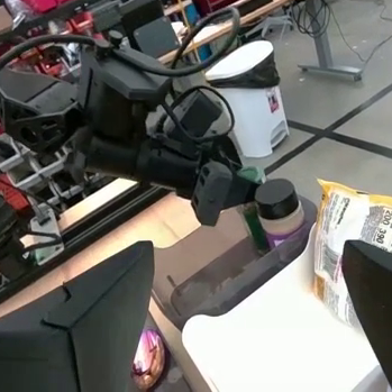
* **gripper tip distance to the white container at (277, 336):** 30.0 cm
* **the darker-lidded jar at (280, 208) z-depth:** 37.0 cm
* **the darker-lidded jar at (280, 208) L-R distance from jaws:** right by 5.8 cm
